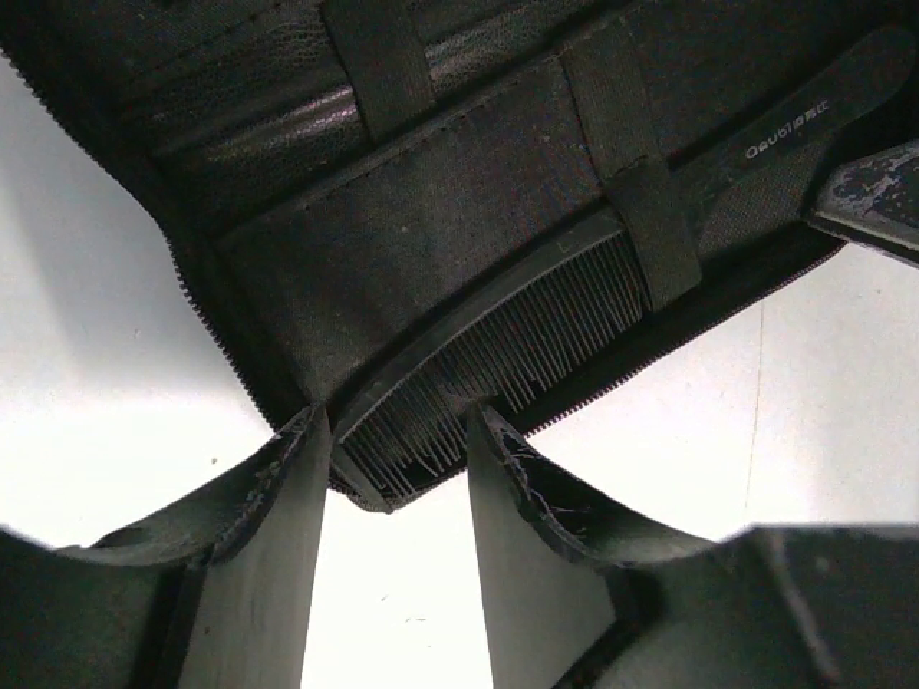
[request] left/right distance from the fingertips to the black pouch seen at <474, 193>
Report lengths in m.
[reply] Right by 0.020 m.
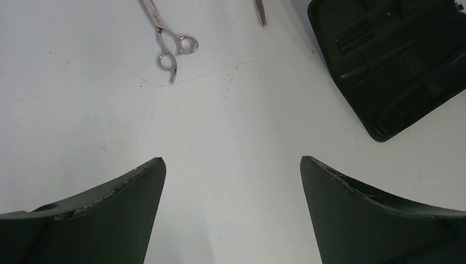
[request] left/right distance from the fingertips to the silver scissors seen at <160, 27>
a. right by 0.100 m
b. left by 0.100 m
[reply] b
